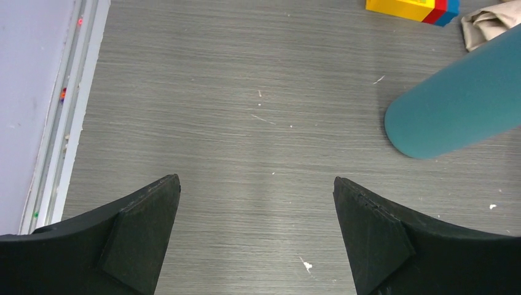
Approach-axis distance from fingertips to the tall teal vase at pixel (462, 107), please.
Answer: For the fingertips to be even with the tall teal vase at pixel (462, 107), the arm must advance 11.5cm.
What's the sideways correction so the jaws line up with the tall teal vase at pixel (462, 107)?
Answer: The lateral move that lines the hand up with the tall teal vase at pixel (462, 107) is 20.3cm right.
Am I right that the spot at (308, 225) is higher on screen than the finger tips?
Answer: No.
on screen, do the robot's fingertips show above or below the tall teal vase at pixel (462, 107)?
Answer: The robot's fingertips appear below the tall teal vase at pixel (462, 107) in the image.
